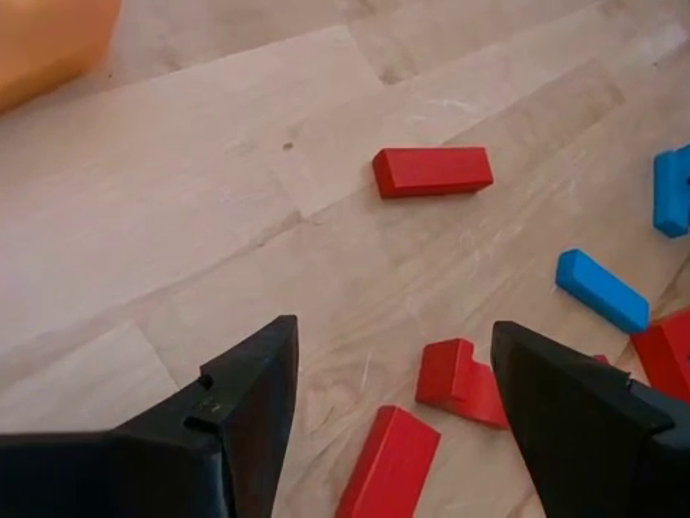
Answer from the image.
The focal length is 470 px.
<question>If an object sitting exactly at the photo's centre swapped places with the long red block at pixel 456,386, which way would that object move, right or left?</question>
<answer>right</answer>
<question>Someone behind the camera is looking at the blue block at pixel 590,282. Which way should they turn their head to see the long red block at pixel 456,386, left or right?</question>
<answer>left</answer>
<question>If rows were numbered upward starting from the bottom edge, which of the blue block at pixel 590,282 or the blue brick at pixel 679,199 would be in a higher-numbered row?</question>
<answer>the blue brick</answer>
<question>If a background remover erased everything farther away than the nearer of the blue brick at pixel 679,199 and the long red block at pixel 456,386, would the blue brick at pixel 679,199 survive?</question>
<answer>no</answer>
<question>If a depth cutoff kept only the closer of the long red block at pixel 456,386 and the blue brick at pixel 679,199, would the long red block at pixel 456,386 be kept?</question>
<answer>yes</answer>
